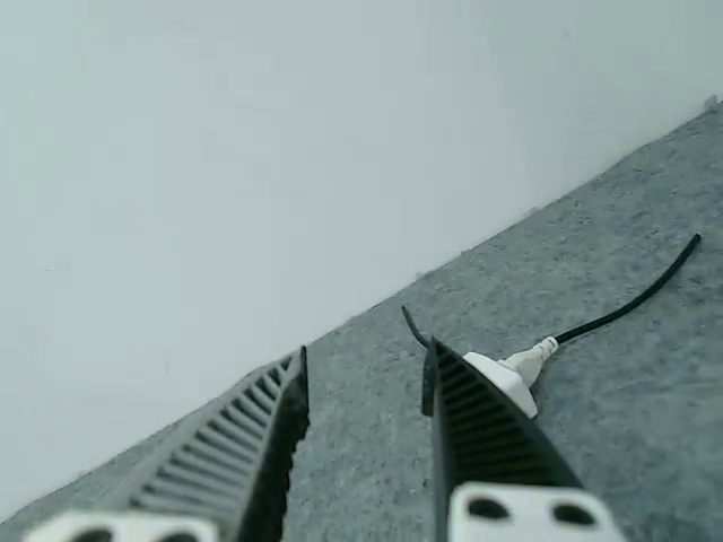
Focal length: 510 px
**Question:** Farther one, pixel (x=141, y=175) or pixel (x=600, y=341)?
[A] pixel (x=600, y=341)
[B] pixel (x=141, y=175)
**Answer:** B

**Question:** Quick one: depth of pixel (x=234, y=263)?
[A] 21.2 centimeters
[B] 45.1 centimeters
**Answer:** B

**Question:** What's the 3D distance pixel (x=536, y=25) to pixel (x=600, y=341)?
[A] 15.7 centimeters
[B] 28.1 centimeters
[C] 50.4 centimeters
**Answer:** B

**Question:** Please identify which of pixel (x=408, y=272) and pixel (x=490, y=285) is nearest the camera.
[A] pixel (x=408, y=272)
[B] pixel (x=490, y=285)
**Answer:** B

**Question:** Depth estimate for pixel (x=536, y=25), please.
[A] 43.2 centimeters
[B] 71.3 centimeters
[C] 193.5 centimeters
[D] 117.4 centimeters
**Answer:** A

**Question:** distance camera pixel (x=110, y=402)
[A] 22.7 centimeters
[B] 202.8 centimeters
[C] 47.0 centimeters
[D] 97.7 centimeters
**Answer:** C

